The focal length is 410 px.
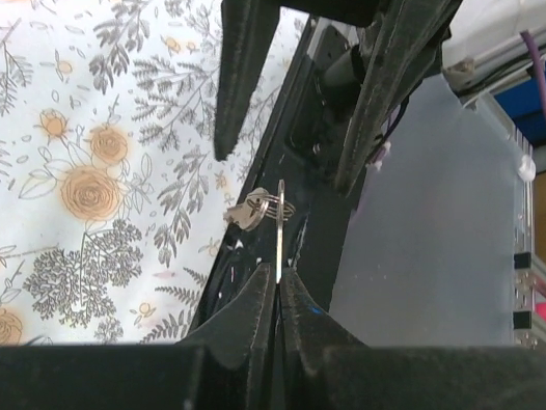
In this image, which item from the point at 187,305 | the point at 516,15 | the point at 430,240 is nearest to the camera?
the point at 187,305

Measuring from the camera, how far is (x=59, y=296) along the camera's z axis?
26.4 centimetres

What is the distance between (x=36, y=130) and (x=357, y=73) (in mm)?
301

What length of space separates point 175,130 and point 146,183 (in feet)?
0.187

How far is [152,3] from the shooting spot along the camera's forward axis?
14.54 inches

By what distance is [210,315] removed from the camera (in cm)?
32.6

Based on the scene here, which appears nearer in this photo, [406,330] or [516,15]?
[516,15]

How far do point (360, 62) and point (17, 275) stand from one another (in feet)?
1.174

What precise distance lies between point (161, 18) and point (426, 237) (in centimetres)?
40.5

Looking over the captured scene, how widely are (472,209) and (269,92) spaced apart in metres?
0.402

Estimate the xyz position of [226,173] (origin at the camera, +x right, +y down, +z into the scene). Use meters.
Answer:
(-0.041, -0.028, 0.369)

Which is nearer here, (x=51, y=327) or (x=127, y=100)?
(x=51, y=327)

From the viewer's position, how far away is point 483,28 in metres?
0.344

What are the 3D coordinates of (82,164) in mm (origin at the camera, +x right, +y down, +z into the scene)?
(-137, -29, 296)

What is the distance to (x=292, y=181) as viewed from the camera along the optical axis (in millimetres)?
415

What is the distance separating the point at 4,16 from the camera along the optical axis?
29.1cm

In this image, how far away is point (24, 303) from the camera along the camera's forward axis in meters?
0.251

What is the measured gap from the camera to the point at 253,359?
6.6 centimetres

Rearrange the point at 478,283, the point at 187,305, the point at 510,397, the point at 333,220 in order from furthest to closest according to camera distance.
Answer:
the point at 478,283
the point at 333,220
the point at 187,305
the point at 510,397

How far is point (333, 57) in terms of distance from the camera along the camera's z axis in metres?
0.500

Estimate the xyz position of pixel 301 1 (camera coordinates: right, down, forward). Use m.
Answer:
(0.012, -0.082, 0.167)

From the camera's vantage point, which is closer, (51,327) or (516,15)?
(51,327)

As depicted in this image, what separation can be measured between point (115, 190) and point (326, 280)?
216mm
